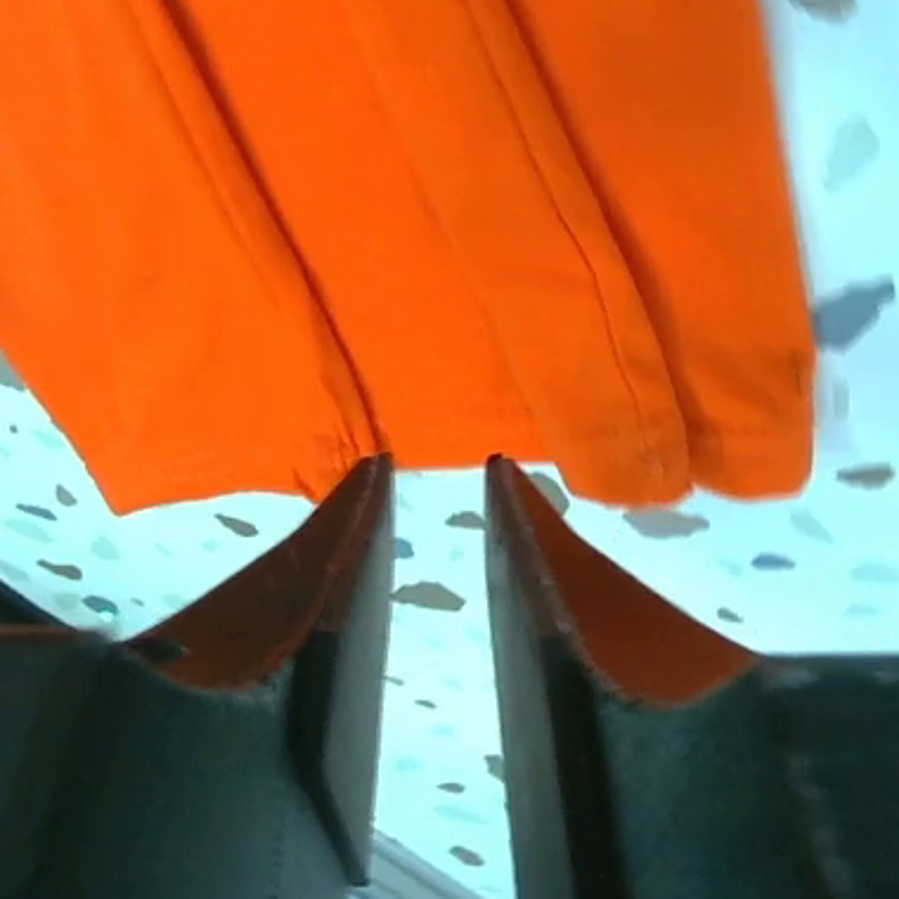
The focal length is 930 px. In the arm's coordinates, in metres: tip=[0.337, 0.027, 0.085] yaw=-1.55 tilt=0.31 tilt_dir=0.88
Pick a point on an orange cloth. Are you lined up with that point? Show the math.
Orange cloth: pixel (322, 121)
Spot straight below the gripper: (515, 244)
Offset right in the image ≈ -0.045 m
Offset up in the image ≈ 0.021 m
Image right, in the arm's axes = (cos(yaw), sin(yaw)) = (cos(-1.55), sin(-1.55)) = (0.021, -1.000)
Image up, in the arm's axes = (-sin(yaw), cos(yaw)) = (1.000, 0.021)
Move = offset right × image right + offset up × image up = -0.045 × (0.021, -1.000) + 0.021 × (1.000, 0.021) = (0.020, 0.045) m
Target = tip + move = (0.337, 0.027) + (0.020, 0.045) = (0.357, 0.072) m
Length of the move = √(0.020² + 0.045²) = 0.049 m
Lined up (within 0.02 m)? 0.049 ≥ 0.02, so no
